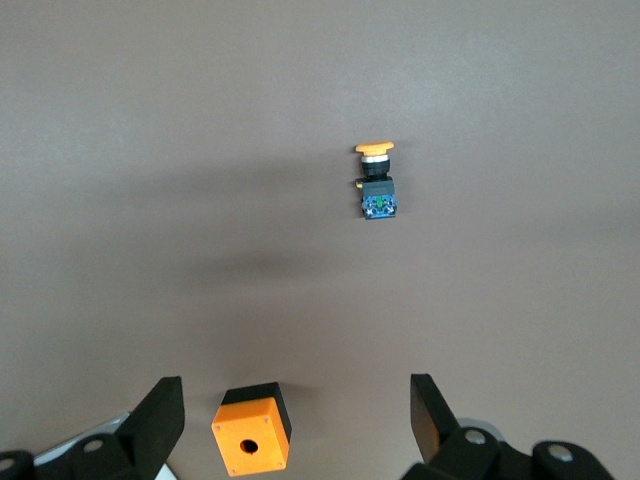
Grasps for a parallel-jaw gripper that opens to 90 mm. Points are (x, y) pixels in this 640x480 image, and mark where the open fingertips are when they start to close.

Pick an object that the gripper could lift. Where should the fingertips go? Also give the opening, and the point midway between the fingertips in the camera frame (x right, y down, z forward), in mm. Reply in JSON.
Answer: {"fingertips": [[347, 183], [400, 177]], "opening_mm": 56, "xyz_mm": [55, -65, 413]}

